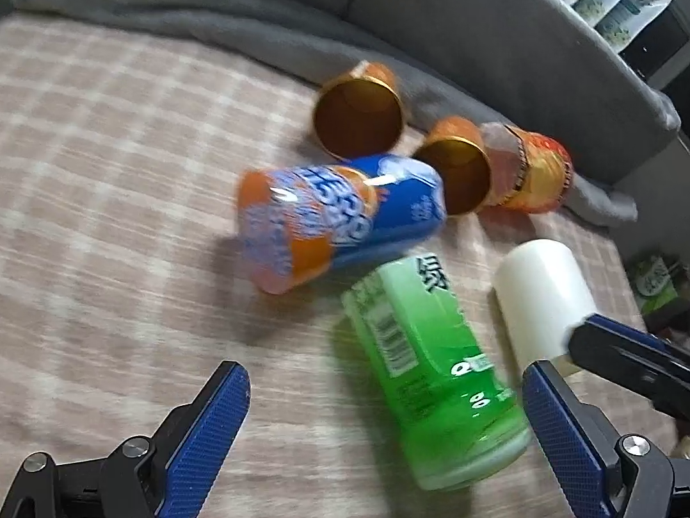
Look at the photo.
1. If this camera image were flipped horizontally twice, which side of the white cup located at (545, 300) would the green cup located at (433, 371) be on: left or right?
Left
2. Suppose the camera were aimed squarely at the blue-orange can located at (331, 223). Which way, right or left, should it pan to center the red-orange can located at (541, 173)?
Right
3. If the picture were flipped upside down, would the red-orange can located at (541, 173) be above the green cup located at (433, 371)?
No
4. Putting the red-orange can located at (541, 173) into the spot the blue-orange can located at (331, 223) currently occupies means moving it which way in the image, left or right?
Left
